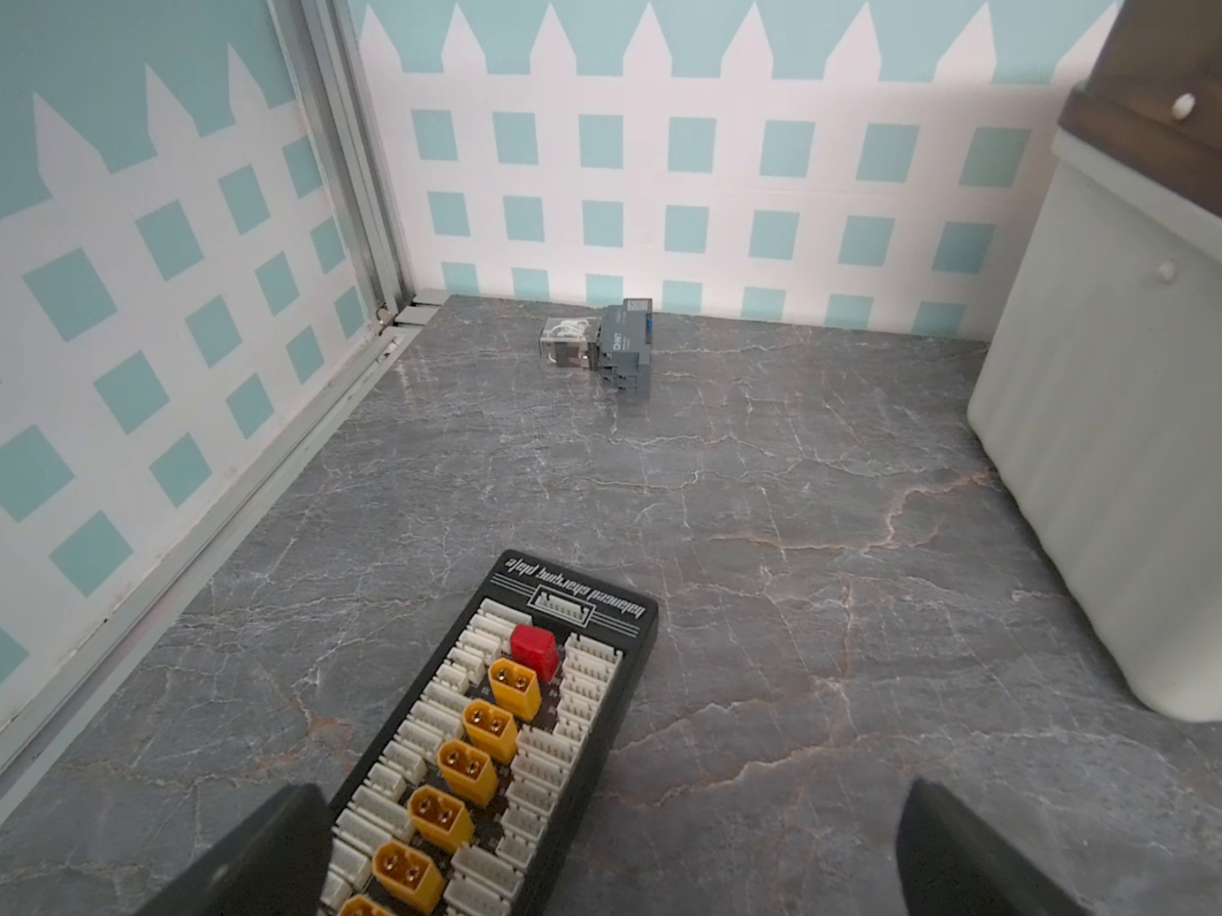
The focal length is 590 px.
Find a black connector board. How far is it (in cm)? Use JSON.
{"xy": [599, 618], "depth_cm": 21.7}
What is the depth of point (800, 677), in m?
0.218
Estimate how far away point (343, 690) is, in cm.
22.0
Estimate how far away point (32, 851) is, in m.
0.185
